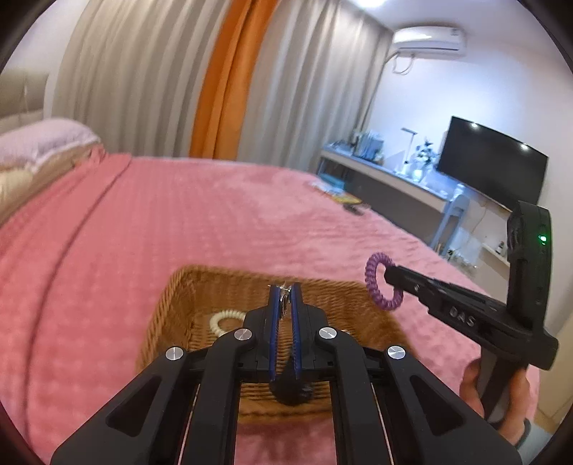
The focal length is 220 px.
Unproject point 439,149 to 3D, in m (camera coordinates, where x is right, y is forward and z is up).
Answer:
(1.362, 1.491, 0.776)

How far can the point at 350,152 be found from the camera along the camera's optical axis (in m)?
2.135

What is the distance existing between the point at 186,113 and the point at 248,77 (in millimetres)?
608

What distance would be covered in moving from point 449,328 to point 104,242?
72.8 cm

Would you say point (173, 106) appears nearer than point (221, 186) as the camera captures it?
No

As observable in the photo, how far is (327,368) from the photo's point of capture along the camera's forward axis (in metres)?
0.068

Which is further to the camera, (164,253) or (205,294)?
(164,253)

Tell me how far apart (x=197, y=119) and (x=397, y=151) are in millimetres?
1895

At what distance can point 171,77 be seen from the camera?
1.196 meters

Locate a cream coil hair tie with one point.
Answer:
(226,320)

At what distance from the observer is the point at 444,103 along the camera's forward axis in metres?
1.347

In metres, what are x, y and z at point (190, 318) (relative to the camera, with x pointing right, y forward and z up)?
(-0.121, 0.248, -0.104)

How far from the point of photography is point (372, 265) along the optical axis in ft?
0.712

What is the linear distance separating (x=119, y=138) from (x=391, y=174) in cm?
211.6

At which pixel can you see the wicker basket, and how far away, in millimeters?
(186,297), 248 millimeters

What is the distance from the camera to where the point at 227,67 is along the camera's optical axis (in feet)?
4.399

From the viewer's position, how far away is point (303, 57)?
5.093 feet

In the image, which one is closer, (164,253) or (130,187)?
(164,253)

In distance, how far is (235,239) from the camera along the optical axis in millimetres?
467
